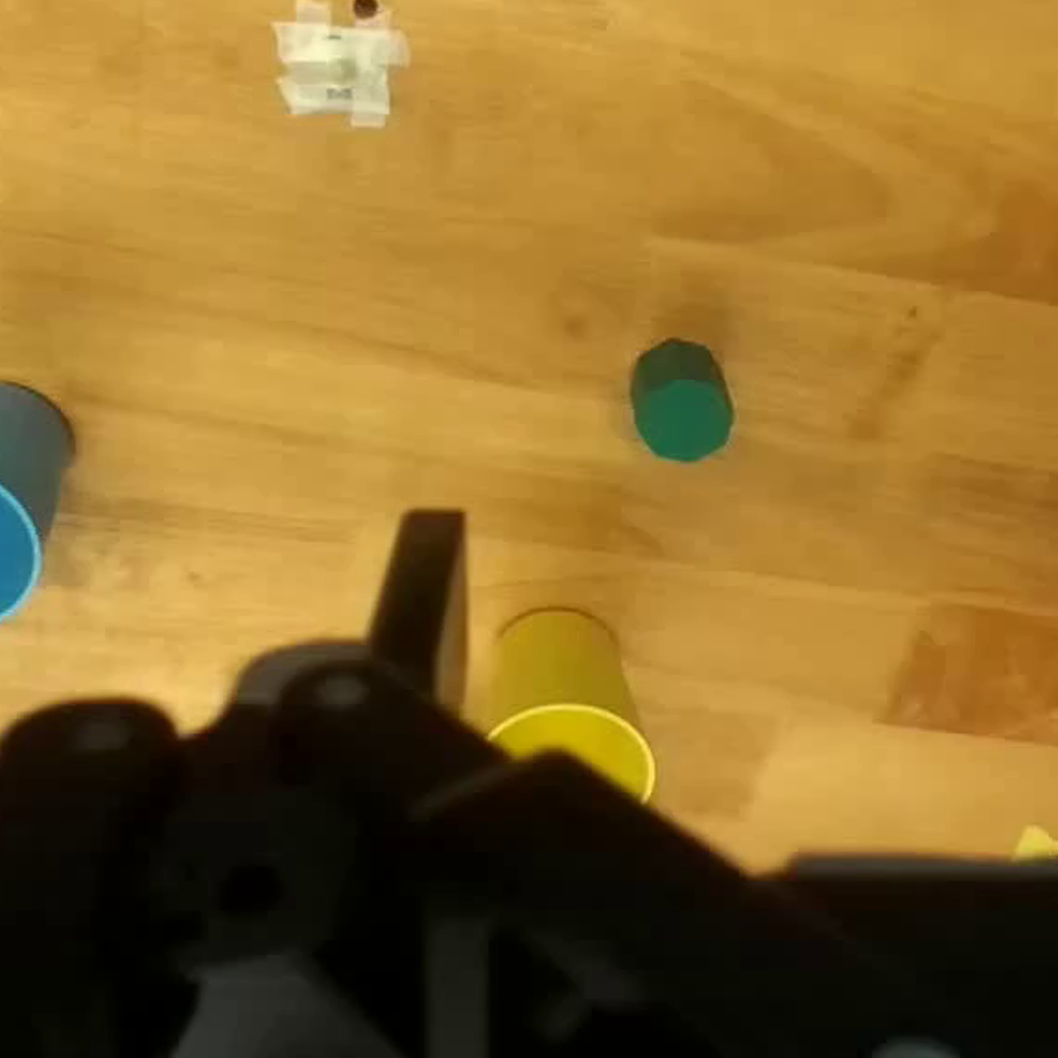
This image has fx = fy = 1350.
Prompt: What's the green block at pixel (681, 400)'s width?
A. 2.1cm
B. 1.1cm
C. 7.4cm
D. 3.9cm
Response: D. 3.9cm

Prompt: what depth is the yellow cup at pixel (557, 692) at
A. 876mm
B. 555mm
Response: B. 555mm

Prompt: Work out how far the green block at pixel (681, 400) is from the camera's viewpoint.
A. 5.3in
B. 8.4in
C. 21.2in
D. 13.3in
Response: C. 21.2in

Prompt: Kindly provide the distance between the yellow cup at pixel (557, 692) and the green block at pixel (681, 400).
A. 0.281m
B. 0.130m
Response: B. 0.130m

